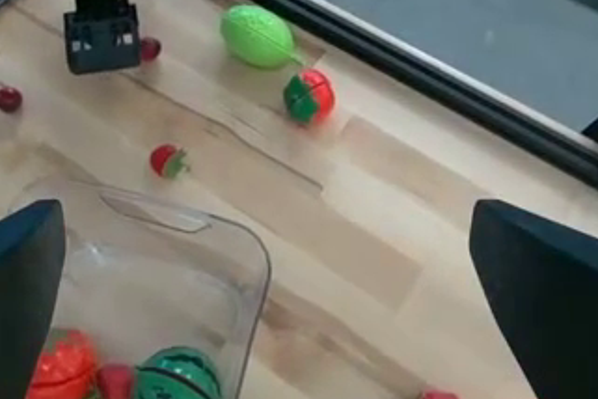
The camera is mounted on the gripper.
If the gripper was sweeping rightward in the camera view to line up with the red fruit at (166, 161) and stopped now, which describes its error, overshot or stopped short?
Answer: overshot
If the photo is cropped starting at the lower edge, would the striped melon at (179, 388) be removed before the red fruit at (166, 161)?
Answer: yes
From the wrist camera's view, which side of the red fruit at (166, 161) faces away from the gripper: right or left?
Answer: left
